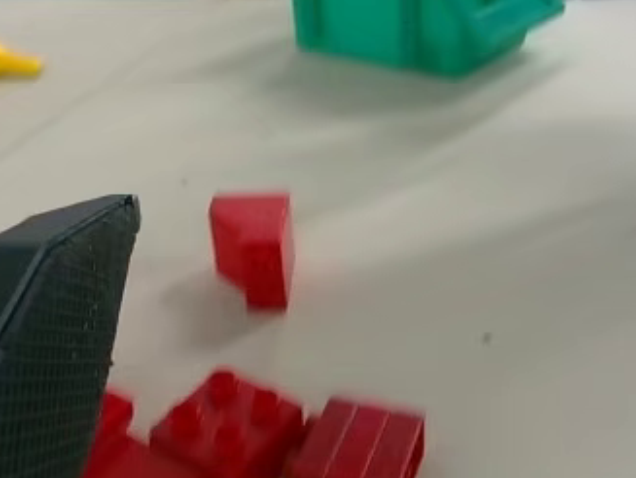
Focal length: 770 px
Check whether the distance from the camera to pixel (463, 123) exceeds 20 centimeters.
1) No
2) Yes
2
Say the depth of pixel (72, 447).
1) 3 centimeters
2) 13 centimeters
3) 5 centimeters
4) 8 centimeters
4
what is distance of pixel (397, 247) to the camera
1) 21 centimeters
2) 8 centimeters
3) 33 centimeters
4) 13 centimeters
3
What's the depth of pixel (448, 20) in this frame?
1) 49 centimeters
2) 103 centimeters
1
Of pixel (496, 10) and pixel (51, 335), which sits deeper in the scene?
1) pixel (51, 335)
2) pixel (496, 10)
2
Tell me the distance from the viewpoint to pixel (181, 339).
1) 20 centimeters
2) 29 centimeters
2
